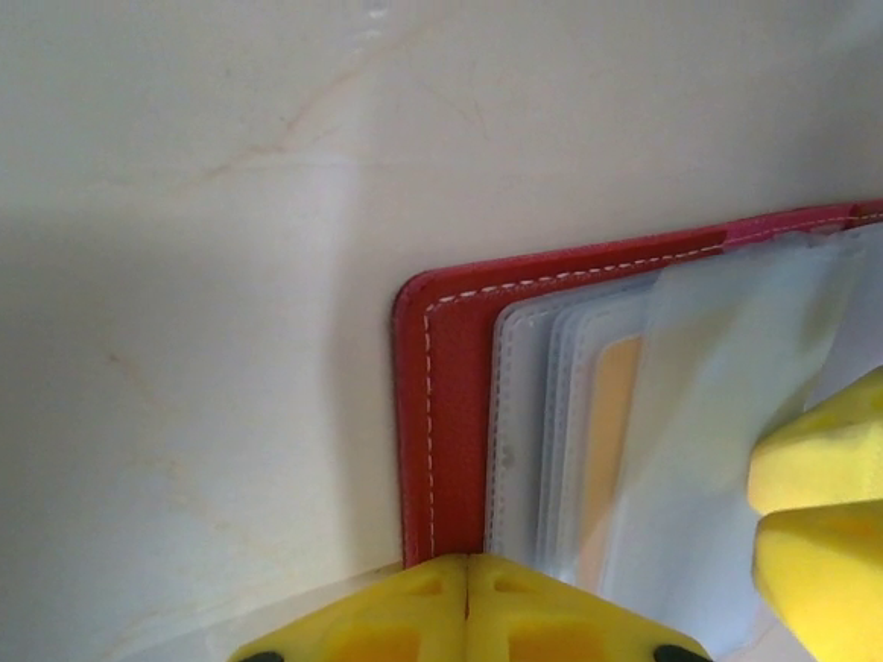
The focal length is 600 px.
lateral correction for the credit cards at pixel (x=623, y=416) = right
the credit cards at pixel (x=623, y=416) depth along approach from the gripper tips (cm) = 1.3
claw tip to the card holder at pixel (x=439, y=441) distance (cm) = 2.9
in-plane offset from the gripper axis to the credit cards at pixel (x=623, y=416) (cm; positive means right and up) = [2.5, 2.3]
